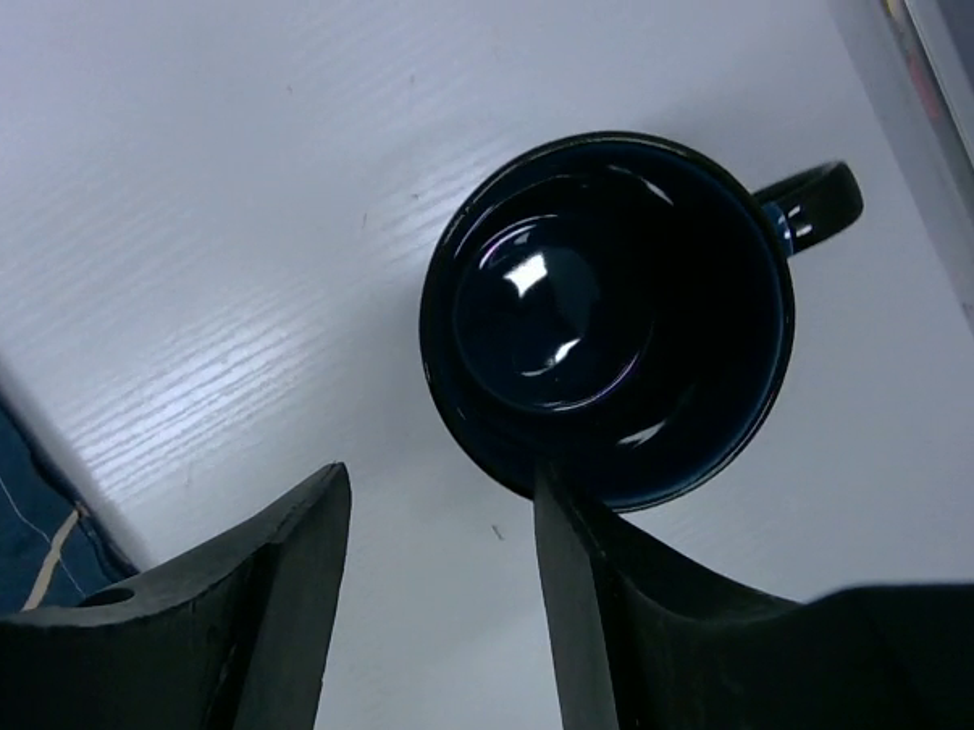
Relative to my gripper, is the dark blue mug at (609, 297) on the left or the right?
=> For the dark blue mug at (609, 297), it's right.
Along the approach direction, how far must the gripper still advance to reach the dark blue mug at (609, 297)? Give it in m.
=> Something like 0.090 meters.
